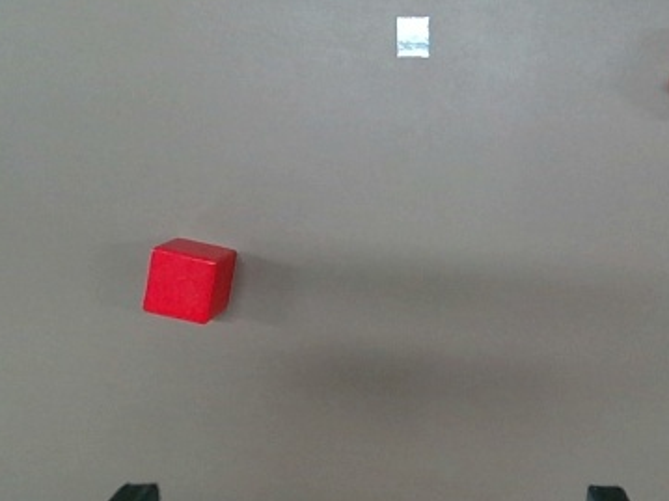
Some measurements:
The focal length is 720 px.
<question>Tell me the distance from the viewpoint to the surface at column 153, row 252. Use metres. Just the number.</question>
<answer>0.546</answer>
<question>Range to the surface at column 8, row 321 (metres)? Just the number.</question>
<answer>0.629</answer>
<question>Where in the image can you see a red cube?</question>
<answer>column 189, row 280</answer>
